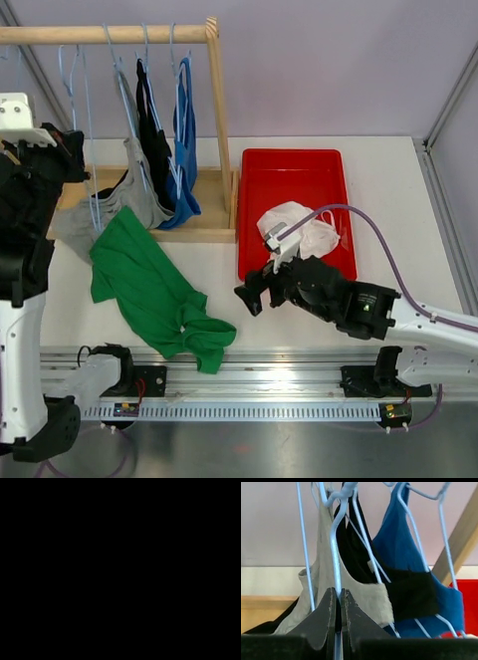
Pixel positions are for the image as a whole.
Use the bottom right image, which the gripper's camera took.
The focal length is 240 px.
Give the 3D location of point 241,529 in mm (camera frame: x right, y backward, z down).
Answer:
(-356, -687, -124)

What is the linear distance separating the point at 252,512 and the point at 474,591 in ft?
2.402

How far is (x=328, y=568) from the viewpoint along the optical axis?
0.413 metres

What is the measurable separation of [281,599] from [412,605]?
0.470 m

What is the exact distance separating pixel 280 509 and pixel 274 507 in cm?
1.7

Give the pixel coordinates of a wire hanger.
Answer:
(332, 545)

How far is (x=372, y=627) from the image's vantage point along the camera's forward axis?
85 mm

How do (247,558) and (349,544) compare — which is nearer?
(349,544)

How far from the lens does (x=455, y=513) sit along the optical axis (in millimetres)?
742

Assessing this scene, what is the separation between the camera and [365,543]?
0.395 metres

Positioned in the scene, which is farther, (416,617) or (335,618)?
(416,617)

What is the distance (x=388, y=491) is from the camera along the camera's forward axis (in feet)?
2.144

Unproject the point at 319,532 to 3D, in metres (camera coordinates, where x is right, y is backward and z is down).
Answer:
(-0.072, -0.419, -0.068)

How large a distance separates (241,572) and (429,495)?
65.0 cm

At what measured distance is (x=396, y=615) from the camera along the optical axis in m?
0.328

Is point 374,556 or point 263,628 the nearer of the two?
point 374,556

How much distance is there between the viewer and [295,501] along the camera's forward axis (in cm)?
64.1

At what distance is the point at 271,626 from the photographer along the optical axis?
623 millimetres
